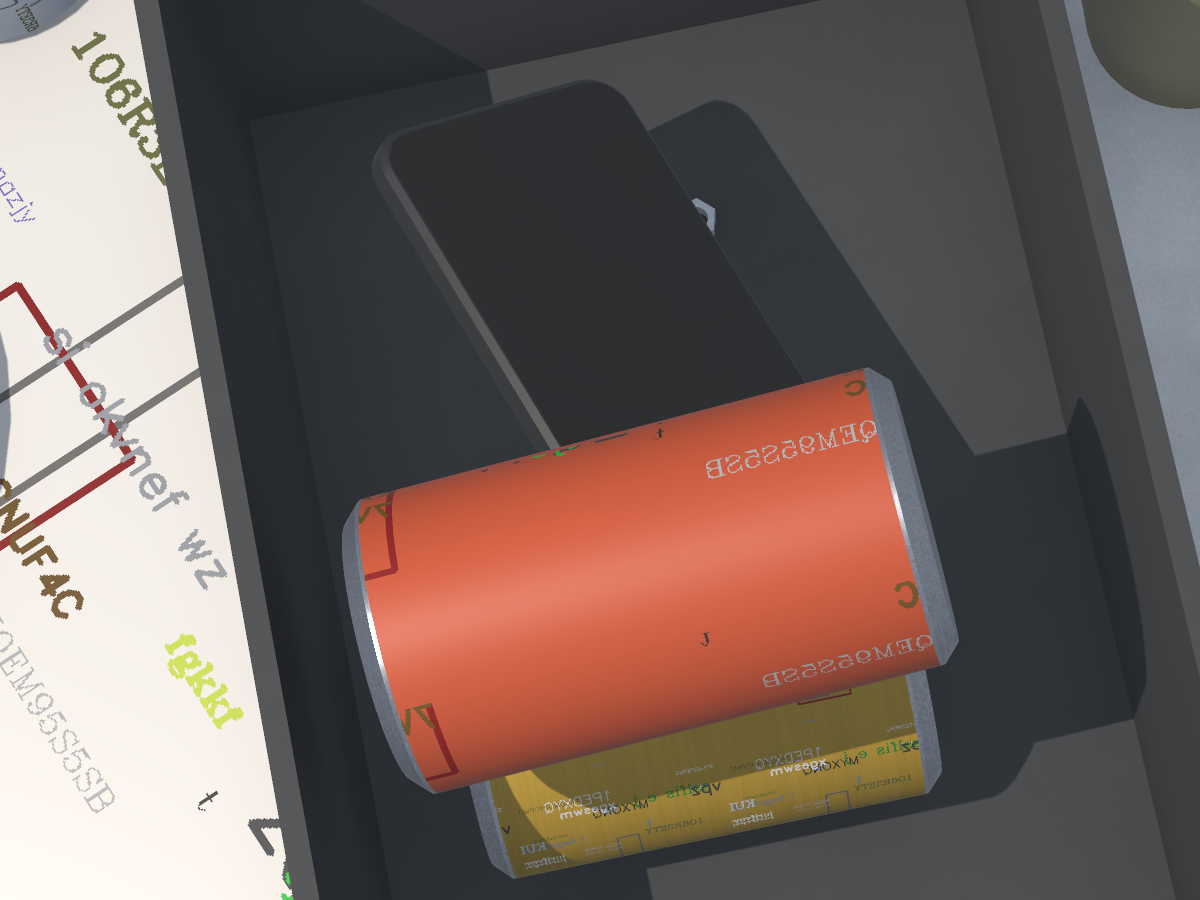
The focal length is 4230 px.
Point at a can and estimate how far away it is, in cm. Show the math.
Location: (647, 582)
Opposite edges: (360, 654), (927, 510)
Size in the image = √((927 - 360)² + (654 - 510)²) = 585 px
Physical size ≈ 12.3 cm
Distance from the camera = focal length · physical size / size in the image = 4230 · 12.3 / 585 = 88.9 cm
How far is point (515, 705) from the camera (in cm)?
88.9
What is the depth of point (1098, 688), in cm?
105.2
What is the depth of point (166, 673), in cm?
107.3
